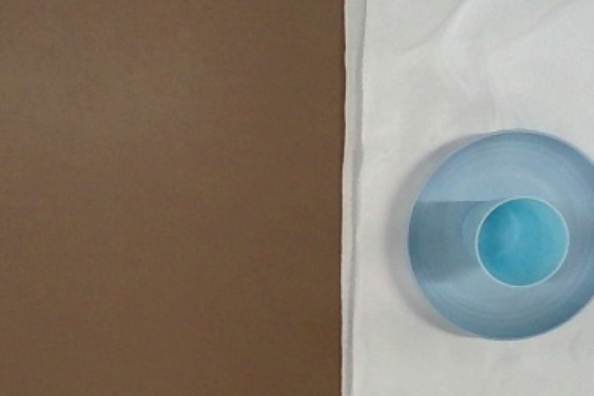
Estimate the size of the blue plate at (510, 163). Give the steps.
Physical span ≈ 19.8 cm
Edge pixels: (436, 310), (587, 160)
Span in pixels = √((587 − 436)² + (310 − 160)²) = 213 px
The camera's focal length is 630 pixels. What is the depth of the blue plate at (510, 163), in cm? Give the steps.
Depth = focal length × physical span / span in pixels = 630 × 19.8 / 213 = 58.6 cm
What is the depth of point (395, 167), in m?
0.59
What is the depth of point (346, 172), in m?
0.60
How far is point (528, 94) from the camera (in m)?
0.58
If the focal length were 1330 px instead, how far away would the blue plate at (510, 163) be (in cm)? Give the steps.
Depth = focal length × physical span / span in pixels = 1330 × 19.8 / 213 = 123.6 cm
